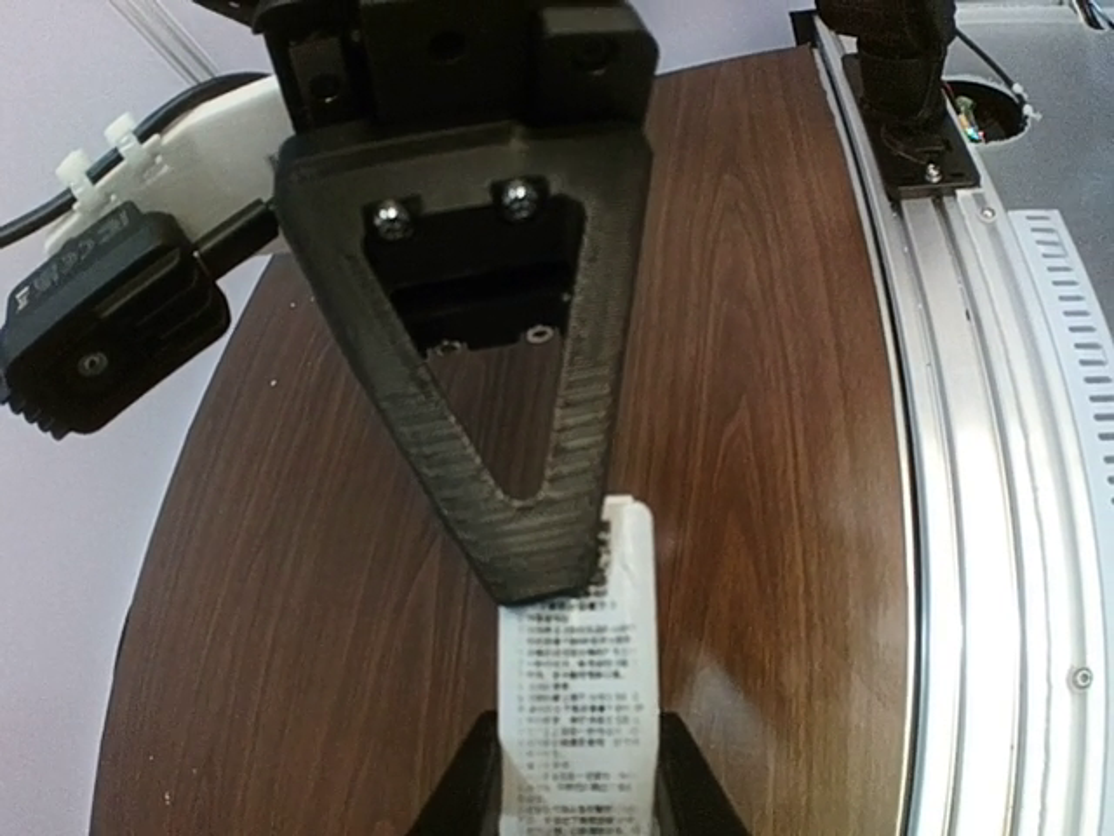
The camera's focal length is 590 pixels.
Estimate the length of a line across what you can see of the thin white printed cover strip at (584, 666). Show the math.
Actual span ≈ 2.4 cm
Opposite edges: (498, 666), (657, 666)
Span in the image = 657 - 498 = 159 px
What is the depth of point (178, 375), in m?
0.60
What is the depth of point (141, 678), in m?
0.44
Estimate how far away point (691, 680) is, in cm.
25.8
